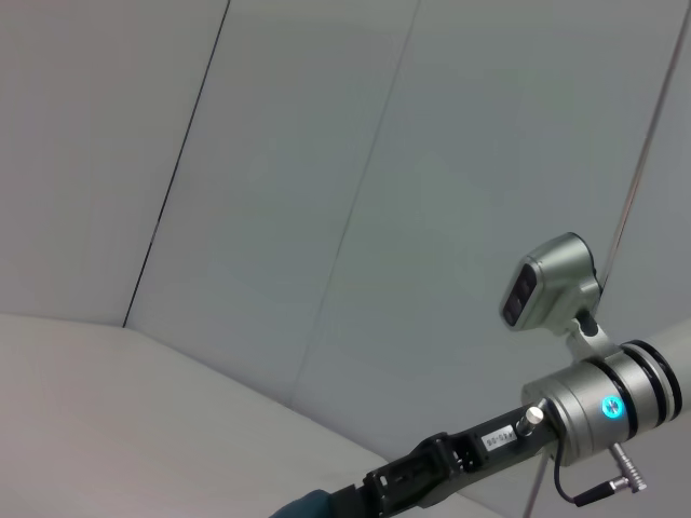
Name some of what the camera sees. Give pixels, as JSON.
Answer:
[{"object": "shirt", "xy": [312, 505]}]

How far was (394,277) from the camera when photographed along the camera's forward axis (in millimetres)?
978

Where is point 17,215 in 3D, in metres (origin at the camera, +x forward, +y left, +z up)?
(1.010, 0.487, 0.074)

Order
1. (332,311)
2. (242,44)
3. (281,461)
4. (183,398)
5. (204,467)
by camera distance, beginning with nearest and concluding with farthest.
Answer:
(204,467) → (281,461) → (183,398) → (332,311) → (242,44)

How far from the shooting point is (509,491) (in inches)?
33.09

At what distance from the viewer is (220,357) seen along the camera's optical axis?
3.695ft

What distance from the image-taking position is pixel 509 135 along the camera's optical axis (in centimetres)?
92.3

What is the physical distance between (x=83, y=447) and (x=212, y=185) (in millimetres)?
664

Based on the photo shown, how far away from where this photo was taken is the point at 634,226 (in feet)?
2.680

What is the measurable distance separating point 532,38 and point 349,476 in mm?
643

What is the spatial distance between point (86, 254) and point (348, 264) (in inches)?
18.00

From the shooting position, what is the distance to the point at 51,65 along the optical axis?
0.994 meters

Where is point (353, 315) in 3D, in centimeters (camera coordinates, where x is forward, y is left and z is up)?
(100.3, -2.3, -7.9)

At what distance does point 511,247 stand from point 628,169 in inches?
6.80

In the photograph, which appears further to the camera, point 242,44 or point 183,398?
point 242,44

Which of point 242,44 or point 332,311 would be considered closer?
point 332,311

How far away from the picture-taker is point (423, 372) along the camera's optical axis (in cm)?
92.7

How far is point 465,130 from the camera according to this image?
0.961m
